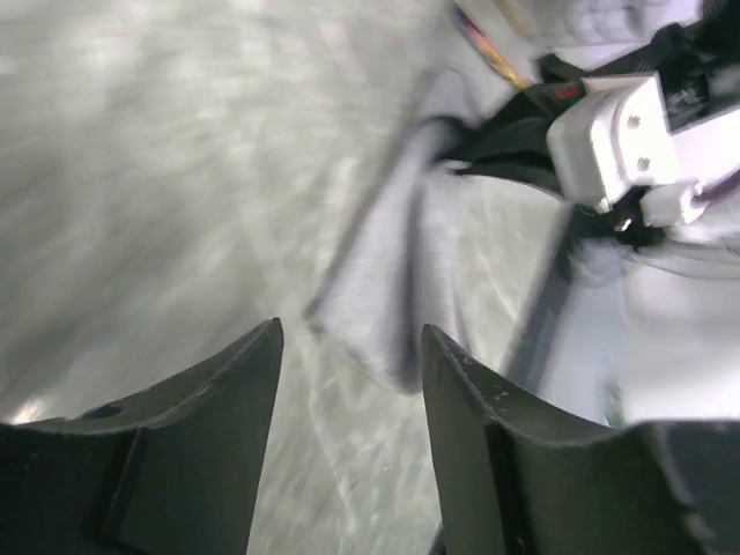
- Has the napkin at (x=387, y=278) got more than 0.17 meters of space between it and the camera? Return a boolean.
- true
- If you measured straight from the napkin at (x=387, y=278) to the spot at pixel (x=453, y=248) with a ruler, what would you get?
- about 0.106 meters
- Looking at this photo, would you say the spot at pixel (x=453, y=248) is nearer to the camera than the spot at pixel (x=162, y=26)? Return a boolean.
- false
